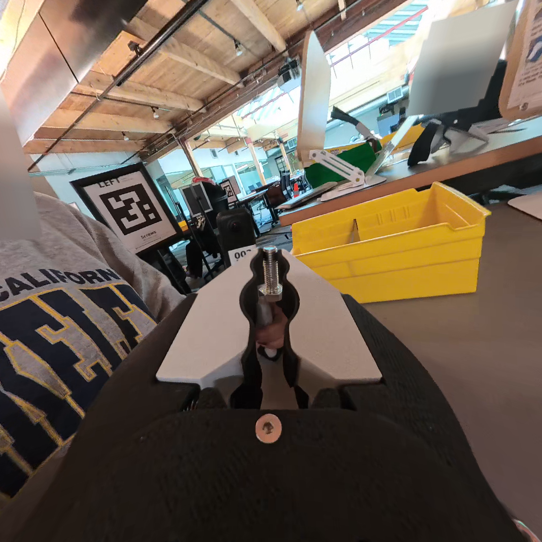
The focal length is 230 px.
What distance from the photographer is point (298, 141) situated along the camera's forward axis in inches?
20.43

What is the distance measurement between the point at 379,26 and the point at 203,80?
3.67 metres

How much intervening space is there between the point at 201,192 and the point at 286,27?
435.6 centimetres

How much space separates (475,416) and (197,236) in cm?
269.7

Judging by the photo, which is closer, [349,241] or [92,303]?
[92,303]

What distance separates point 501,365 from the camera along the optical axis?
0.641 ft

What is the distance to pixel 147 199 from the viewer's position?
87.6 centimetres

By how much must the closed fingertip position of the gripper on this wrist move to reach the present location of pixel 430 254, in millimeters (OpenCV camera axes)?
(187, -6, 114)

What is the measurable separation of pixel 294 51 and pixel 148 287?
617.6cm

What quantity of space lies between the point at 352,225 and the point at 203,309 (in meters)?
0.44

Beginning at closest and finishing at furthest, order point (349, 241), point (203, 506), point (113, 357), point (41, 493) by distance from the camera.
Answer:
point (203, 506), point (41, 493), point (113, 357), point (349, 241)

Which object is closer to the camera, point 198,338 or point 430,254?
point 198,338

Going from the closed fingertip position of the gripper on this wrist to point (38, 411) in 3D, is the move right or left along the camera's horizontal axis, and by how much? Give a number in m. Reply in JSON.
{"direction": "left", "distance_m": 0.207}

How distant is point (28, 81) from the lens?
232.0 centimetres

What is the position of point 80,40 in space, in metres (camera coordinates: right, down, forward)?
(-1.693, -2.055, 2.025)

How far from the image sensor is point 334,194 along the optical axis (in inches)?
25.17

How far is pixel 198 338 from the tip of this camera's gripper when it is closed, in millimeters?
89

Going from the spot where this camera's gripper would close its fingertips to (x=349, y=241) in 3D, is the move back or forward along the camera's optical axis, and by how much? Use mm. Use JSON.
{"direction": "forward", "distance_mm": 335}

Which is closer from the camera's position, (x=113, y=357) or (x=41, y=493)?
(x=41, y=493)

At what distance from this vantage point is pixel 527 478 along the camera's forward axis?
135 mm

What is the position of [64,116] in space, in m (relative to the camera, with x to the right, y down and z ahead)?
(-3.476, -2.602, 3.828)

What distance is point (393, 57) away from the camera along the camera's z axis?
475.3cm

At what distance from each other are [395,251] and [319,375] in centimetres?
25.8

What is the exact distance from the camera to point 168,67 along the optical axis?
3.98 metres

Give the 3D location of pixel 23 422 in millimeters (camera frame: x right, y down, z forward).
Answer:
(-211, 129, 194)

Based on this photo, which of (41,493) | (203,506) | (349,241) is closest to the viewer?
(203,506)

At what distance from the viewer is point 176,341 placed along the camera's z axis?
0.07m
